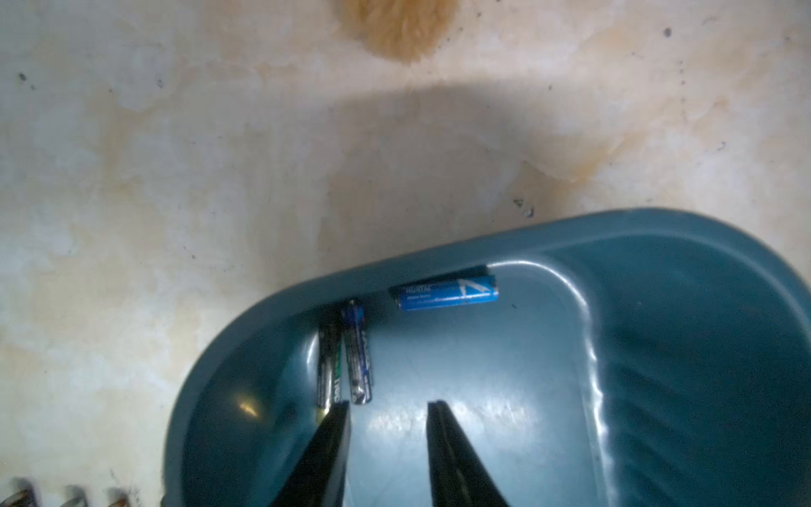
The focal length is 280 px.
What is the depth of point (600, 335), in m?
0.126
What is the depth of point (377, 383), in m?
0.133
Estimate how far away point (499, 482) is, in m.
0.062
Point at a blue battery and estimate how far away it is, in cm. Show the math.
Location: (463, 291)
Endpoints: (396, 299), (497, 287)
Size in the image = sqrt((497 - 396)**2 + (299 - 287)**2) = 102 px
Actual size ~ 4.3 cm
Distance = focal length * actual size / size in the image = 280 * 4.3 / 102 = 11.8 cm
